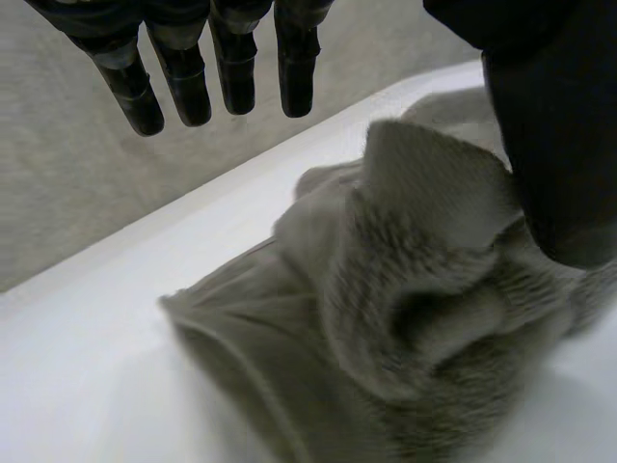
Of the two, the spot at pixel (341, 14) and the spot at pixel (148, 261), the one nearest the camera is the spot at pixel (148, 261).
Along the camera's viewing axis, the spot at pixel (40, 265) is 56.0 cm out.
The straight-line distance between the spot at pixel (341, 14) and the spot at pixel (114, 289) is 71.0 cm.
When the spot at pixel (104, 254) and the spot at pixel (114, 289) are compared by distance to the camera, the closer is the spot at pixel (114, 289).
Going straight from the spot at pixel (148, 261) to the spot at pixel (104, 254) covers 15.4 cm.
